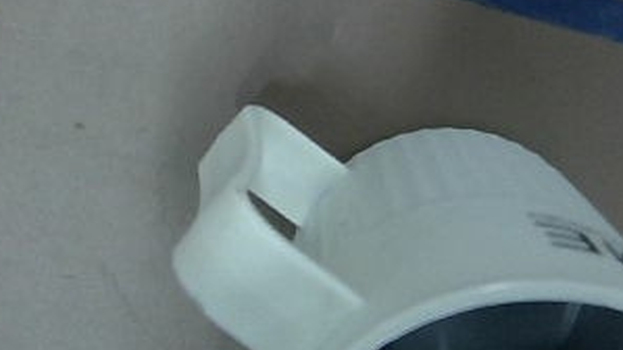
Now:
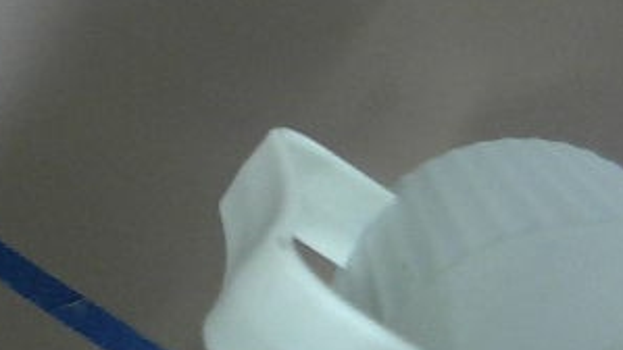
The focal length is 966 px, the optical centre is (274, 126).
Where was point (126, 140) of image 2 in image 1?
out of view
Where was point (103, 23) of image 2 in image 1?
out of view
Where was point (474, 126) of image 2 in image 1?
out of view
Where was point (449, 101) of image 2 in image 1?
out of view
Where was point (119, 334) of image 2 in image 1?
out of view
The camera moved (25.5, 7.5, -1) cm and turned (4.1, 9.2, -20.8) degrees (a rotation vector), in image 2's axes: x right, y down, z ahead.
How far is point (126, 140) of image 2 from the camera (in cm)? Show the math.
Match in image 1: out of view, so can't triangulate
Depth by eye: about 26.7 cm
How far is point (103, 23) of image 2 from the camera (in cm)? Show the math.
Match in image 1: out of view, so can't triangulate
Depth by eye: about 26.0 cm
